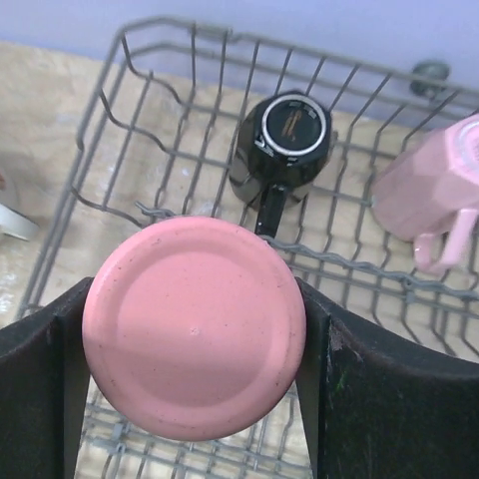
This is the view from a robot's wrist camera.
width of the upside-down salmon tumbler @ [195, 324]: 6.1 centimeters
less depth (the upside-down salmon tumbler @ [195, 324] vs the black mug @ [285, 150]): the upside-down salmon tumbler
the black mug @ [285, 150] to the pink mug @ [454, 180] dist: 13.0 centimeters
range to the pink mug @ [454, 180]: 29.0 centimeters
